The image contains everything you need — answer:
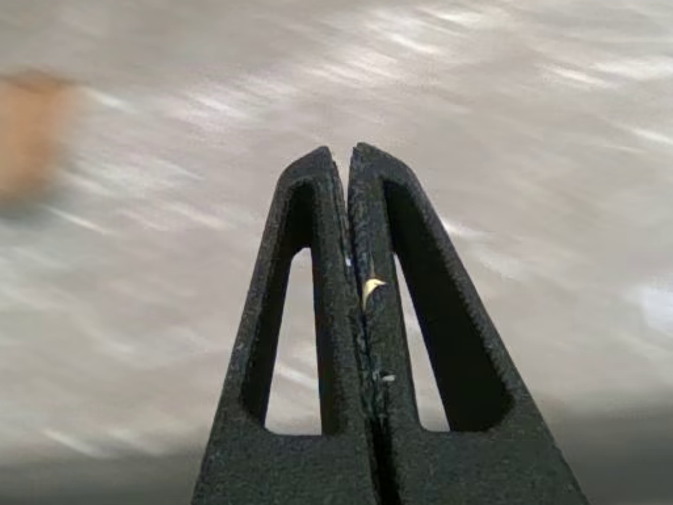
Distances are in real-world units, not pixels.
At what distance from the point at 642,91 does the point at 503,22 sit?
0.271 ft

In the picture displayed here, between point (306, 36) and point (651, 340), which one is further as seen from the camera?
point (306, 36)

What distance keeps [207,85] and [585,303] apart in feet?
0.75

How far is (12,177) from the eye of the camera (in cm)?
42.8

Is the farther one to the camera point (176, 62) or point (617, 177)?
point (176, 62)

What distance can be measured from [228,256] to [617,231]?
164 millimetres

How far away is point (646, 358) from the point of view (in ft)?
1.05

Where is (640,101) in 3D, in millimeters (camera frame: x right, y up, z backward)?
(138, 70, -395)

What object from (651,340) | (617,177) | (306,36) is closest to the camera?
(651,340)

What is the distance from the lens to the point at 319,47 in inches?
17.89

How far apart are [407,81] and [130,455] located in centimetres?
22.3

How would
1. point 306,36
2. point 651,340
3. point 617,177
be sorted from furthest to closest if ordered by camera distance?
1. point 306,36
2. point 617,177
3. point 651,340

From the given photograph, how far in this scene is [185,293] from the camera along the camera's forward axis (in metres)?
0.37

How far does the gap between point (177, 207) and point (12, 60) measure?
181 mm

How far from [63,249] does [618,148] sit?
25.9 cm

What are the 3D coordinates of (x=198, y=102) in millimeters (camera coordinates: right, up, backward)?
(-74, 80, -444)

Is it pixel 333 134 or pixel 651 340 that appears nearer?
pixel 651 340

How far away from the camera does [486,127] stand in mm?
400

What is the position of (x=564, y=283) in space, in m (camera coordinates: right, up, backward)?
(0.089, -0.012, -0.344)

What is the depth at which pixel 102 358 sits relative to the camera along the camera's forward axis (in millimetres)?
357

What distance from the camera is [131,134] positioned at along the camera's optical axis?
17.29 inches

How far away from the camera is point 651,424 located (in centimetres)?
32.3

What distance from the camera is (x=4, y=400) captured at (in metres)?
0.35
